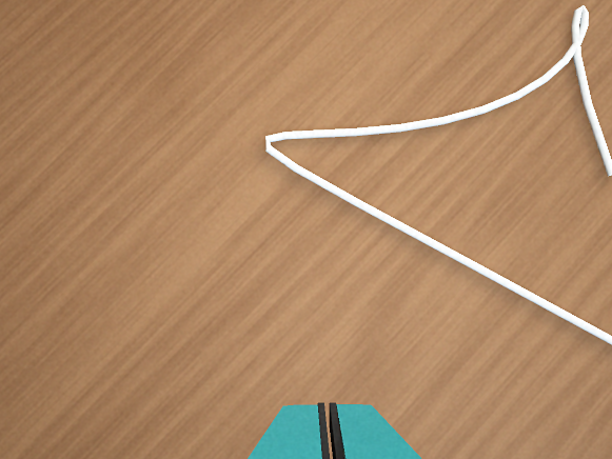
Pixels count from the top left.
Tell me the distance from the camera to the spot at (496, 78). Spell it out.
Ten inches.
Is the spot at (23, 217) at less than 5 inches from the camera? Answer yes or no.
No.
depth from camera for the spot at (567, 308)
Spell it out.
Nine inches.
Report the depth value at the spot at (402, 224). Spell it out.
Nine inches.
